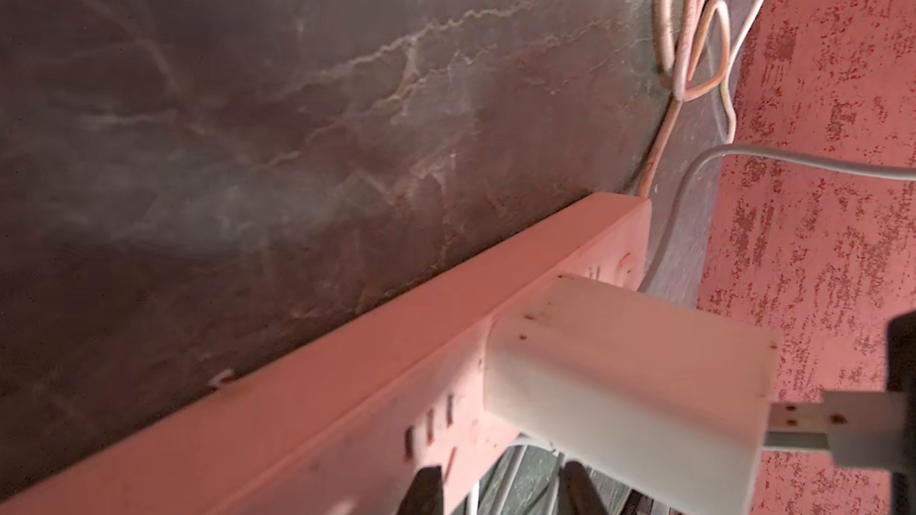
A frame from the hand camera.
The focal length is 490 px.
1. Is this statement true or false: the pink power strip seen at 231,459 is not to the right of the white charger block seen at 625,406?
true
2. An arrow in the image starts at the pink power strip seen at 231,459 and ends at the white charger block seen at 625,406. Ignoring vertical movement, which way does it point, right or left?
right
